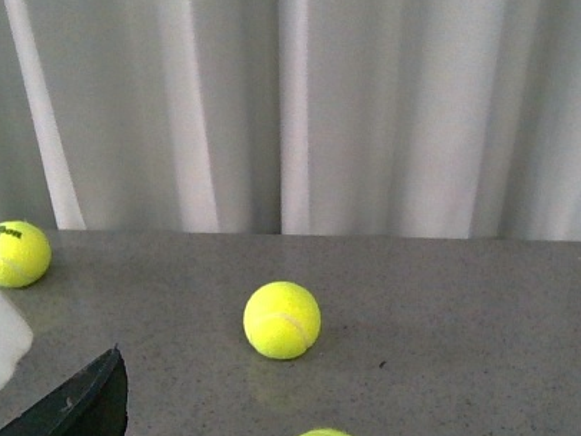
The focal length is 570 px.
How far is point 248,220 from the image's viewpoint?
2.371ft

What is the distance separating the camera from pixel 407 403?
456 millimetres

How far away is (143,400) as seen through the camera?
0.460m

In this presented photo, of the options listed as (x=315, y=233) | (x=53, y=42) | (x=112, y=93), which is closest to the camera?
(x=53, y=42)

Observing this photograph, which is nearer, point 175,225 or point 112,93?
point 112,93

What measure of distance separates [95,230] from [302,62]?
0.336m

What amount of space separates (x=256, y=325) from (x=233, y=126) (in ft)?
0.859

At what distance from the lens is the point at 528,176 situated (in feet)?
2.291

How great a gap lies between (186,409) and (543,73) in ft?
1.705

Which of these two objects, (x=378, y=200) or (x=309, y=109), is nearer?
(x=309, y=109)

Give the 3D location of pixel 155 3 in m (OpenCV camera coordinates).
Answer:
(-0.140, -0.222, 0.600)

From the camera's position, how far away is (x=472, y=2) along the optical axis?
0.566 m

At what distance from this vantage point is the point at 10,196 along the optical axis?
0.734 meters

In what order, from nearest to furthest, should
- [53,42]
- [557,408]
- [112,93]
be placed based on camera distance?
[557,408]
[53,42]
[112,93]

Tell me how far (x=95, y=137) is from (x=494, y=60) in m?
0.450

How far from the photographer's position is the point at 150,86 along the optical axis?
657 mm

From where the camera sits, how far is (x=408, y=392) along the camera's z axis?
468 mm

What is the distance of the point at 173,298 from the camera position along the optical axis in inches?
23.23

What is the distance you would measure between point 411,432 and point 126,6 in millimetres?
508

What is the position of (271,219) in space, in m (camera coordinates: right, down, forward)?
(-0.024, 0.002, 0.732)

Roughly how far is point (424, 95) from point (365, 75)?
0.226ft

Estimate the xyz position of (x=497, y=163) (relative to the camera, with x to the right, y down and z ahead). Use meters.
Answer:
(0.249, -0.065, 0.681)

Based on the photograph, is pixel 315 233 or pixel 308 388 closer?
pixel 308 388
